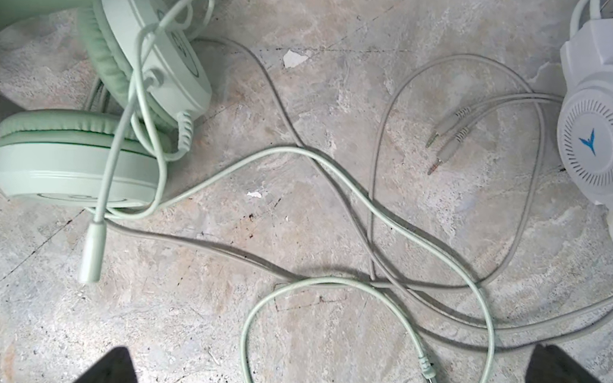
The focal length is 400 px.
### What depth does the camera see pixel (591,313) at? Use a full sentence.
Along the camera's viewing axis, pixel (591,313) is 30.7cm out.

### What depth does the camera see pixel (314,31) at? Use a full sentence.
Along the camera's viewing axis, pixel (314,31) is 33.9cm out.

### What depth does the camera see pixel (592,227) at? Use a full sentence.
Along the camera's viewing axis, pixel (592,227) is 31.2cm out.

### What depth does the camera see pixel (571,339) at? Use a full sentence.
Along the camera's viewing axis, pixel (571,339) is 30.5cm out.

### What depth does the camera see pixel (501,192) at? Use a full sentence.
Along the camera's viewing axis, pixel (501,192) is 31.8cm out.

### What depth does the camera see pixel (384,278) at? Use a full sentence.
Along the camera's viewing axis, pixel (384,278) is 32.0cm out.

